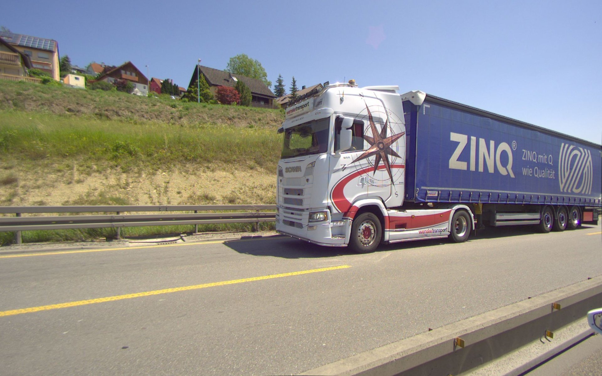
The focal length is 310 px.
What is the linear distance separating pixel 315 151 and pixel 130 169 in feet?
31.3

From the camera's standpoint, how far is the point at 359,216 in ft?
24.7

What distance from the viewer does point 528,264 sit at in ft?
21.1

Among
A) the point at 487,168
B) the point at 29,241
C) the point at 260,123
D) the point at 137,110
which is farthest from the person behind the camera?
the point at 260,123

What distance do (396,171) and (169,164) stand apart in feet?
35.9

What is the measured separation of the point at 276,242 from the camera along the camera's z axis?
27.5ft

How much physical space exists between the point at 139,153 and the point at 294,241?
32.6 feet

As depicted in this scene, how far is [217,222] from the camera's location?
989 cm

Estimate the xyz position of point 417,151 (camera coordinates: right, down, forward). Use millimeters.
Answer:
(3075, -996, 8301)

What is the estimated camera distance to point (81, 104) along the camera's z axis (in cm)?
2838

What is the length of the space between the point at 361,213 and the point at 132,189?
974cm

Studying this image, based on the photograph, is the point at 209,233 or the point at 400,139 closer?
the point at 400,139

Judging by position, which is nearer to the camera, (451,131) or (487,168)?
(451,131)

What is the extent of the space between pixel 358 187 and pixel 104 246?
20.2 feet

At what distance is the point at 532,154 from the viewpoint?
11.6 metres

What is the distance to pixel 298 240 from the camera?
345 inches

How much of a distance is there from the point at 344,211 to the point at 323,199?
0.66 meters

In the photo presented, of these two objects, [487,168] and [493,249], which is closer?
[493,249]

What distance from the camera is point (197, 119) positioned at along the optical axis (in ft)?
106

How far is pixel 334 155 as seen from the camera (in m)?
7.35

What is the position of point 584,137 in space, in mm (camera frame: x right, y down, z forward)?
(12601, -2263, 13842)

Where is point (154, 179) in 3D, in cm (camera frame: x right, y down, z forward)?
(-648, -45, 1345)

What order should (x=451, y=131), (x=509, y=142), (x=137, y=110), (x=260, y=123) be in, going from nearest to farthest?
(x=451, y=131) < (x=509, y=142) < (x=137, y=110) < (x=260, y=123)
